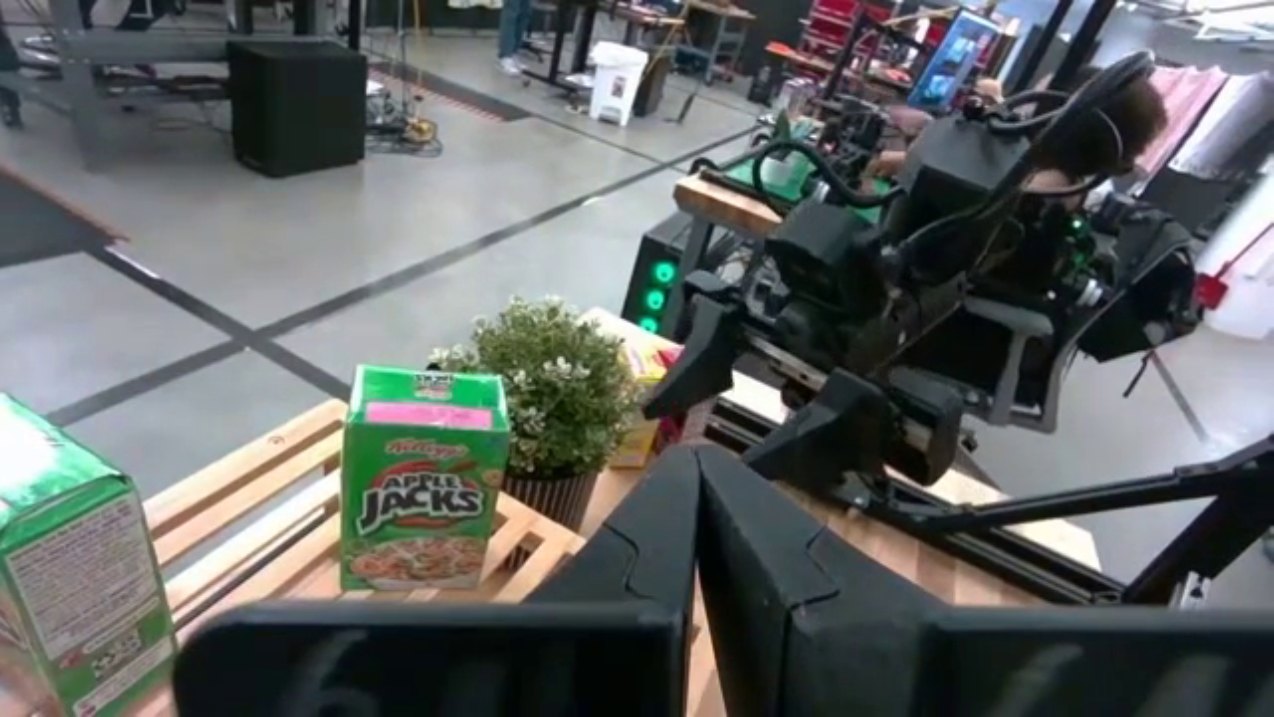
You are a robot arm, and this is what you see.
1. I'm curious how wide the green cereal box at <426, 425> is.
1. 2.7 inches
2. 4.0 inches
1
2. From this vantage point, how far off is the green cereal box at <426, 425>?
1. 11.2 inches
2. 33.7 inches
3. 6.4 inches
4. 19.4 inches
1
